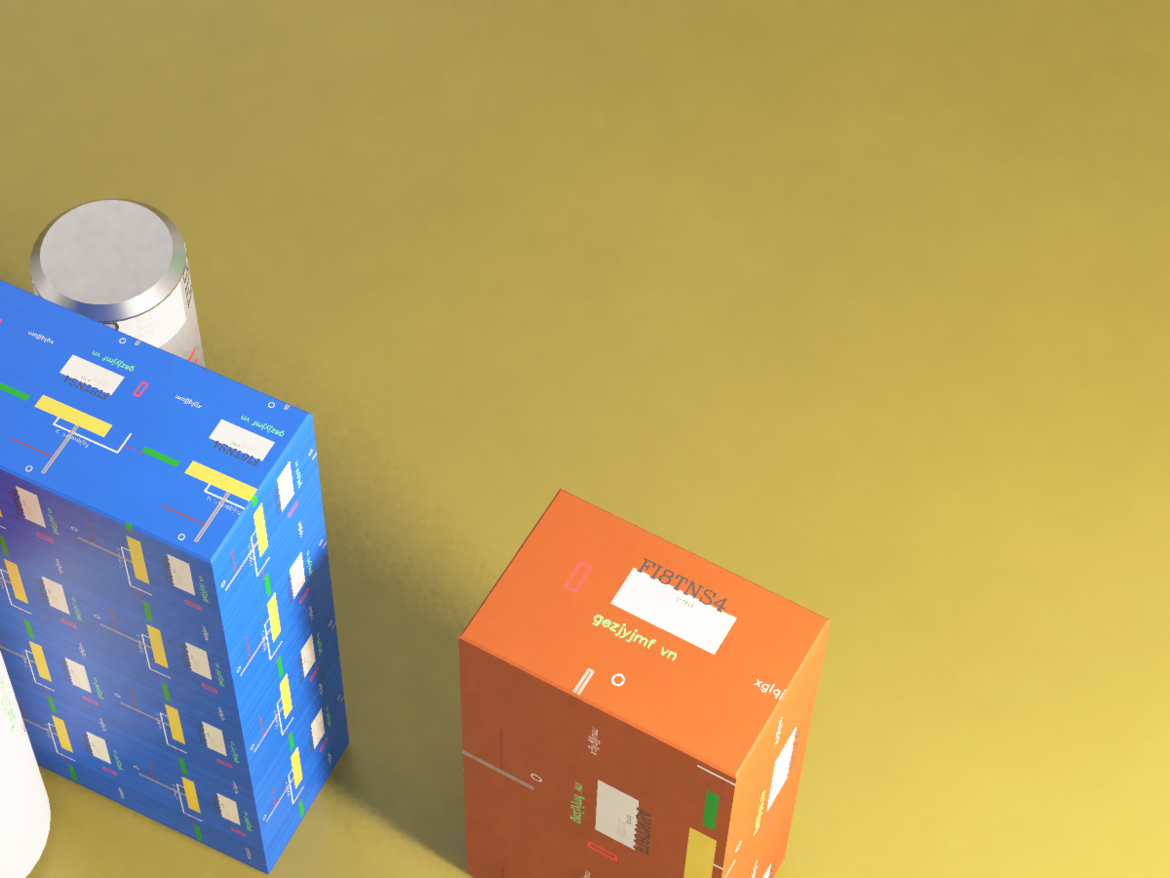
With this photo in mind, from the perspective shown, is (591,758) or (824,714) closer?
(591,758)

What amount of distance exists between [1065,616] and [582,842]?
9.19 inches

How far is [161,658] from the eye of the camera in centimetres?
82.8

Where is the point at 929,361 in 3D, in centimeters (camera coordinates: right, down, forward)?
(13.6, -3.1, 106.1)

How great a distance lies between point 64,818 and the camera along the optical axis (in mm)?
943

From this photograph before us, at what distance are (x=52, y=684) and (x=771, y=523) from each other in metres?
0.283

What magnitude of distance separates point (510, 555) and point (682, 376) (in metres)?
0.106

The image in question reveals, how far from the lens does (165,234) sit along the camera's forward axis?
0.919 metres

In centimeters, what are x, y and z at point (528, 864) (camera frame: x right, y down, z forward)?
(-1.9, 14.3, 89.9)

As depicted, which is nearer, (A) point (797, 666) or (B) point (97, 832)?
(A) point (797, 666)

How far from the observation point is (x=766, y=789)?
0.834 meters

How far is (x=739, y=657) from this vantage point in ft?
2.603

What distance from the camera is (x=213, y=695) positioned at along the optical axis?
83.1 cm

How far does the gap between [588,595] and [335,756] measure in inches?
7.29

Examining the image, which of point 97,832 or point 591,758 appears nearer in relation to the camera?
point 591,758

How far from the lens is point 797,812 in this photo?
0.951m

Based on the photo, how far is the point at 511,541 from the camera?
1.010 meters

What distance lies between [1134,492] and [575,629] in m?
0.317

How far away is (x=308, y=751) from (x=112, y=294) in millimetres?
169

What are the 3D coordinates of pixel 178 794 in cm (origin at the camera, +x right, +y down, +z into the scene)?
(-13.8, 12.1, 91.2)

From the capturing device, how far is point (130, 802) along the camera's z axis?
3.084ft
